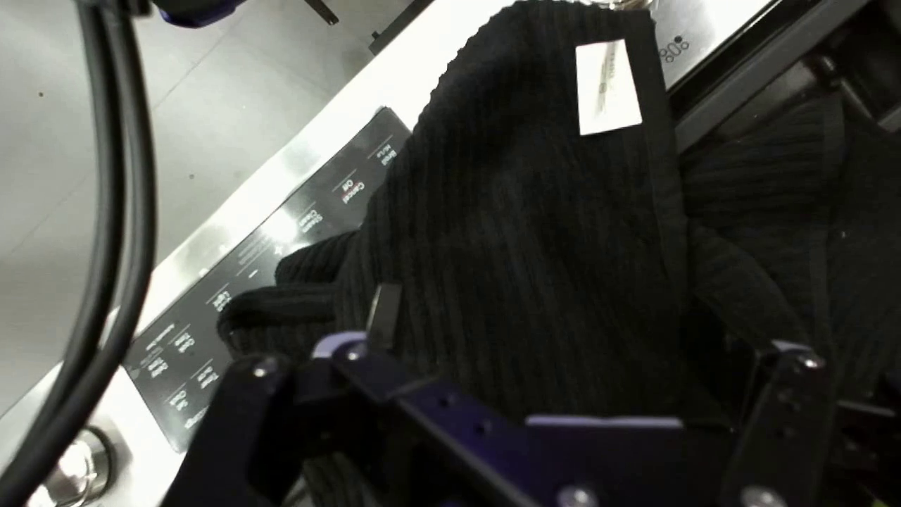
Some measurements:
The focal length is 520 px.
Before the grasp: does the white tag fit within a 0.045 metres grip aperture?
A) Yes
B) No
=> A
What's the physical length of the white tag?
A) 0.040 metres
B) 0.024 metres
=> A
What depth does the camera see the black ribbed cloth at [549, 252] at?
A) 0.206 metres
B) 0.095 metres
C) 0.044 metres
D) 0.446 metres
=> A
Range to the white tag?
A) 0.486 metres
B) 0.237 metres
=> B
